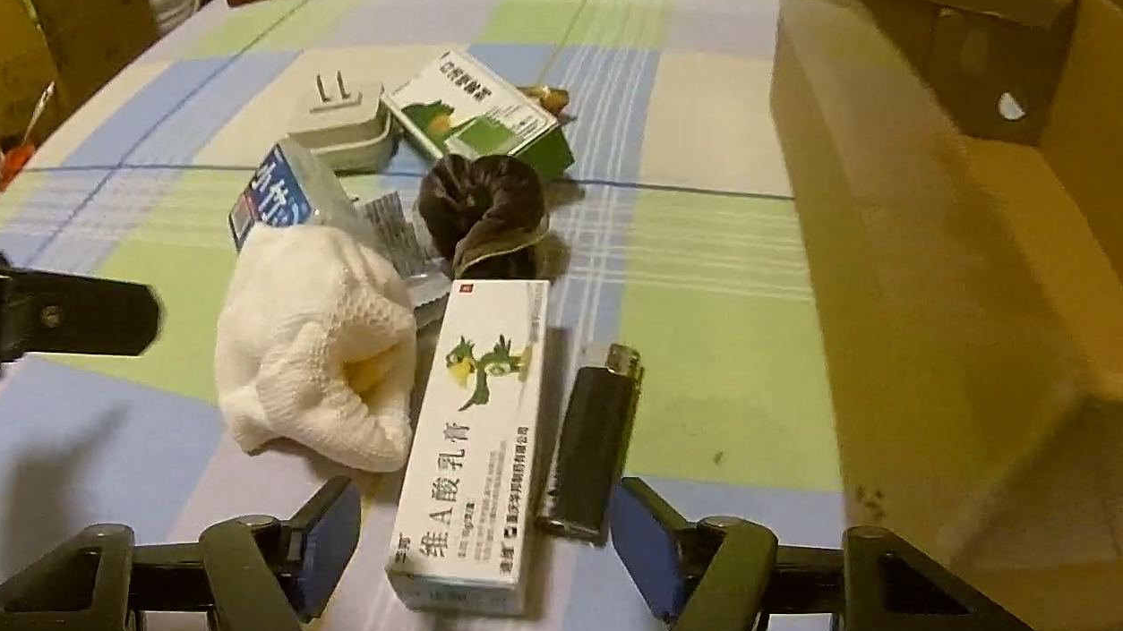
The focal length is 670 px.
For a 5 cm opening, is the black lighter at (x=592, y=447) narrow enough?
yes

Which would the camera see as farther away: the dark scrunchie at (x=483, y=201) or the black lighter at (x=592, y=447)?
dark scrunchie

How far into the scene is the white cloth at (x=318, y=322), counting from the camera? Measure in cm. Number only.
20.5

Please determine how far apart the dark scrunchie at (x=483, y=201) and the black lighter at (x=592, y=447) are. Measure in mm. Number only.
117

